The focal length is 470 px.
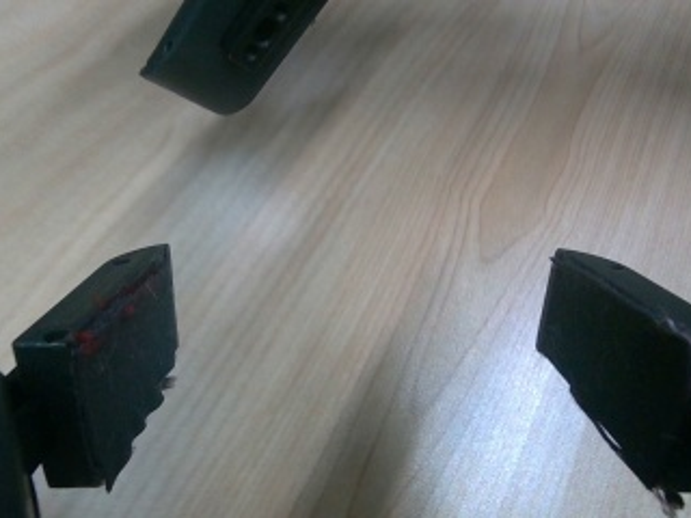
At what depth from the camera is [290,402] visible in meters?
0.141

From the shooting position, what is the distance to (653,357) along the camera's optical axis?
7.4cm

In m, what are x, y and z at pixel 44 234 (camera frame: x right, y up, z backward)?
(-0.106, 0.009, -0.158)

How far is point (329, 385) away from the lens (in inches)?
5.69

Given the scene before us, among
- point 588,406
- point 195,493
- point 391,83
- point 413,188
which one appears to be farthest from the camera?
point 391,83

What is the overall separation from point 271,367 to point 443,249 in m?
0.073

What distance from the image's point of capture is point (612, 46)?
0.744ft

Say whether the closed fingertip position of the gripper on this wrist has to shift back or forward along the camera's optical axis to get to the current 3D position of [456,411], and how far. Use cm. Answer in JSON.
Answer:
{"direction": "forward", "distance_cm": 3.1}

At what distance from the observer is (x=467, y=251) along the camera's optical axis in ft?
0.558

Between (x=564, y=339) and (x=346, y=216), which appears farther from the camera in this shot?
(x=346, y=216)

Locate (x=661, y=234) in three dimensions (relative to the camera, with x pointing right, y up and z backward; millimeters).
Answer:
(117, 9, -180)

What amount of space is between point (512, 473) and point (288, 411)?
0.221ft

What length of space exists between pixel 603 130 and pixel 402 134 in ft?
0.280

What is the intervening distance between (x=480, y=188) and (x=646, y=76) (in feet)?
0.350

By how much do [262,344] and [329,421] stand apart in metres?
0.032

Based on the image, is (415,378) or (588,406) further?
(415,378)

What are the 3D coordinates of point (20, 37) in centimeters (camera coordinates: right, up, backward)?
(-14.6, 9.9, -19.9)

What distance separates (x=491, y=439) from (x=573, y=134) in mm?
130

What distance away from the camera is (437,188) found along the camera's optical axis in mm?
181

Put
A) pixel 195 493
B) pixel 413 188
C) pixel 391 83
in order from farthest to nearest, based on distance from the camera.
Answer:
pixel 391 83, pixel 413 188, pixel 195 493

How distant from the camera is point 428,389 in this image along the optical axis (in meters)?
0.147

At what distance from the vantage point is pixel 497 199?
181 mm

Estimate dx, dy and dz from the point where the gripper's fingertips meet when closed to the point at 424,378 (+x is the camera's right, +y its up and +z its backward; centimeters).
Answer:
(2.2, -3.0, -3.4)

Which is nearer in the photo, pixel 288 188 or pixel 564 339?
pixel 564 339

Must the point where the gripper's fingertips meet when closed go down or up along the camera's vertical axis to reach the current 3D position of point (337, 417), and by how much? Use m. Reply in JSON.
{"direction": "down", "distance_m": 0.040}

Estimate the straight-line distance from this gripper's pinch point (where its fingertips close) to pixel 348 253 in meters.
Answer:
0.052

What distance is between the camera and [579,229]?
17.8cm
